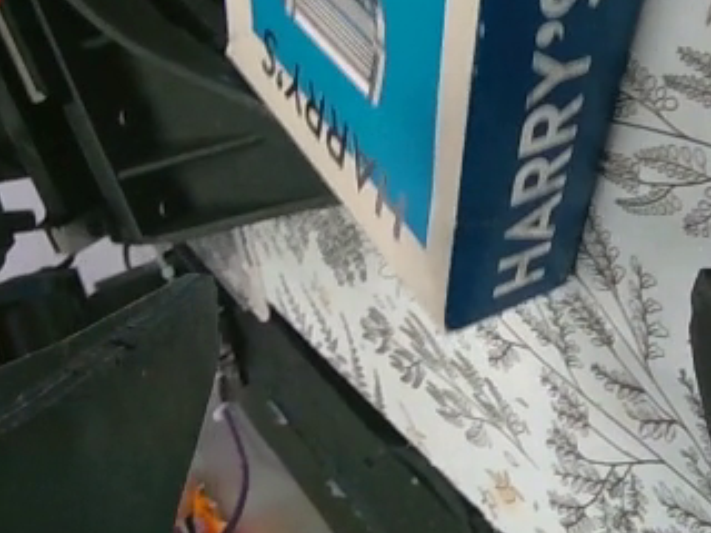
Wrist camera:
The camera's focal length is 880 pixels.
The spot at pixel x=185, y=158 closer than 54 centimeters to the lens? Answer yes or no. Yes
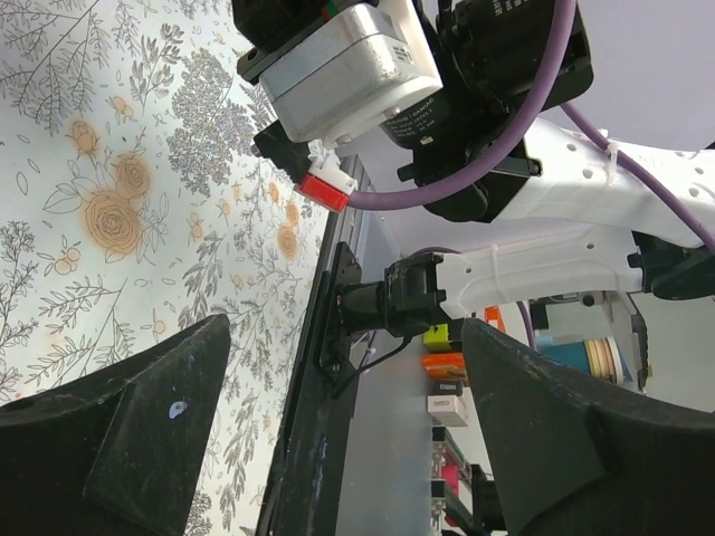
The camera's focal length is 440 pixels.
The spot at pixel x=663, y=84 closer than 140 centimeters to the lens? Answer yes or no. Yes
